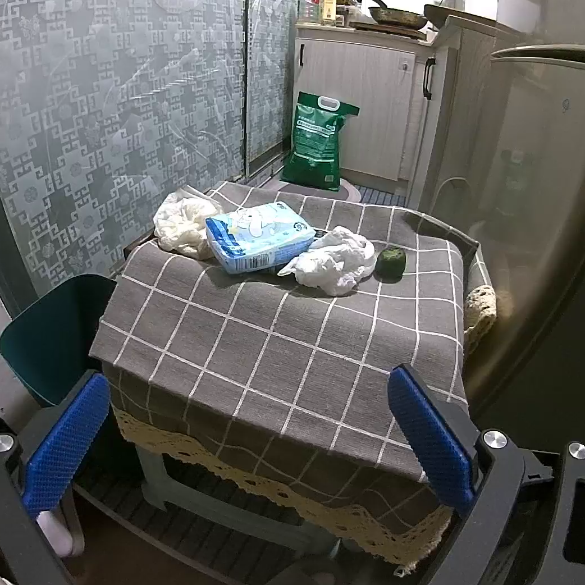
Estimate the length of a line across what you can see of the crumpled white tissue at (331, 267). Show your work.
Actual size ≈ 4.9 cm
Opposite edges: (312, 243), (351, 291)
Size in the image = √((351 - 312)² + (291 - 243)²) = 62 px
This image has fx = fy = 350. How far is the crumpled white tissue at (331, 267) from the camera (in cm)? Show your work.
Distance from the camera = focal length · actual size / size in the image = 350 · 4.9 / 62 = 27.7 cm
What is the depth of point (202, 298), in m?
0.253
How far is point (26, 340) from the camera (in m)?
0.472
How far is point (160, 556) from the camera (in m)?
0.408
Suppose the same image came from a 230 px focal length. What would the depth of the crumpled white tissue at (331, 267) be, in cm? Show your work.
Distance from the camera = focal length · actual size / size in the image = 230 · 4.9 / 62 = 18.2 cm
